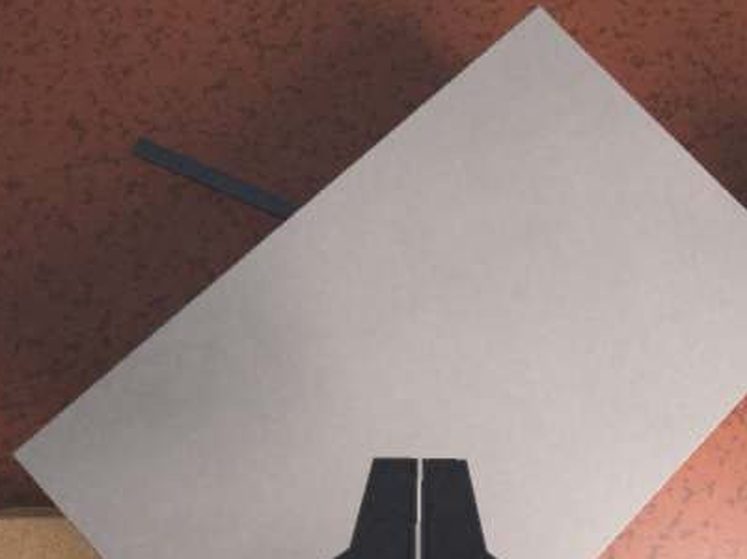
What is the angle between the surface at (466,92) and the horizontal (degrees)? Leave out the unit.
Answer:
0
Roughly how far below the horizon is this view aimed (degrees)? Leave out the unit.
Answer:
79
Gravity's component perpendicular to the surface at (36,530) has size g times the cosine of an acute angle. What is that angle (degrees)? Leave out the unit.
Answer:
0
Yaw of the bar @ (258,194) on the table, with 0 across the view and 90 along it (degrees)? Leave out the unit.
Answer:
24
